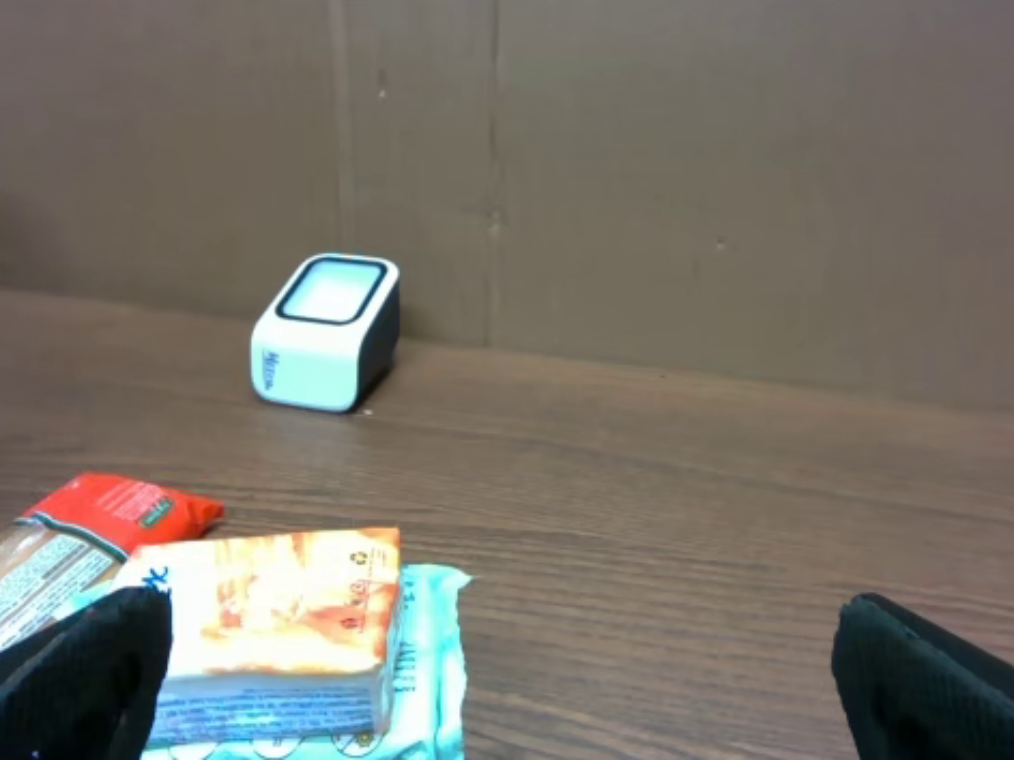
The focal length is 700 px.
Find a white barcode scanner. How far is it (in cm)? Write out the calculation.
Location: (327, 329)
Edges: (254, 332), (398, 332)
Span in pixels = 398 - 254 = 144 px
Physical span ~ 11.5 cm
Depth = focal length * physical span / span in pixels = 700 * 11.5 / 144 = 55.9 cm
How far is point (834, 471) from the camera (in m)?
0.479
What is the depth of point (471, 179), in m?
0.602
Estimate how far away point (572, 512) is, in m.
0.429
